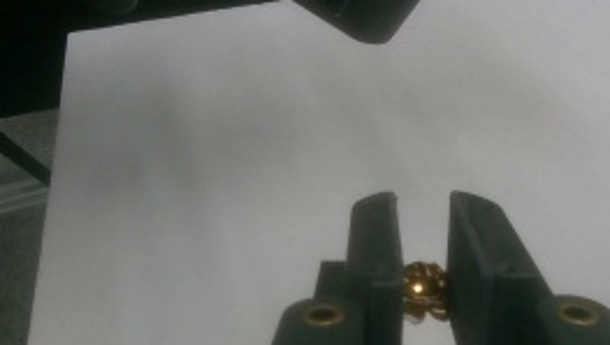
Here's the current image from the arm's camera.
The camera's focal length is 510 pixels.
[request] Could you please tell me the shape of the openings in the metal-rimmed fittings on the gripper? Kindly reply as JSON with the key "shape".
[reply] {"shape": "round"}
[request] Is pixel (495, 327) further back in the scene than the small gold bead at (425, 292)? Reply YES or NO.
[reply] NO.
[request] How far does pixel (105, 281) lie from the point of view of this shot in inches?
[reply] About 8.3 inches.
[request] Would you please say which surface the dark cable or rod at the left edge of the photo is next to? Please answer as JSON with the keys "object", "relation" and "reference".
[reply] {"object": "dark cable or rod", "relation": "next to", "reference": "white surface"}
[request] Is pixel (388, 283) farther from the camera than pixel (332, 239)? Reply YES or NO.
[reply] NO.
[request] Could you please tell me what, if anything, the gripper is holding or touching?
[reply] The gripper is holding a small, shiny gold-coloured object between its two fingers.
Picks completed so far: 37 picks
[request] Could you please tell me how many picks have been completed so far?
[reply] 37 picks
